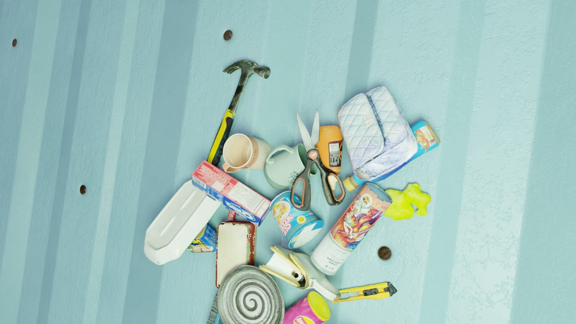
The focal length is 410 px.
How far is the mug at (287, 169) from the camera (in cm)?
97.1
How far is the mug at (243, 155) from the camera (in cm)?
102.4
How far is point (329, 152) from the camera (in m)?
0.918
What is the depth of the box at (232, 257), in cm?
102.3
